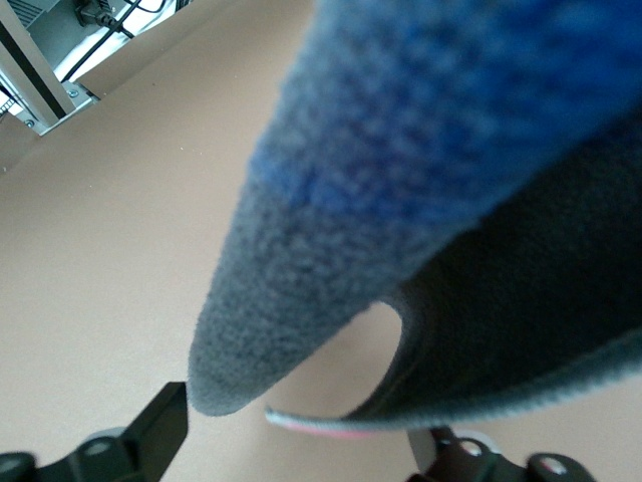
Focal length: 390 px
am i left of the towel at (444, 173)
yes
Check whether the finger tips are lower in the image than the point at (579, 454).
no
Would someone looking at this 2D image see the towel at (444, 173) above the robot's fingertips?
yes
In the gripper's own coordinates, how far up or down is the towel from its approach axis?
0.083 metres up
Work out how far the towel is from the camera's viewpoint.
0.069 metres
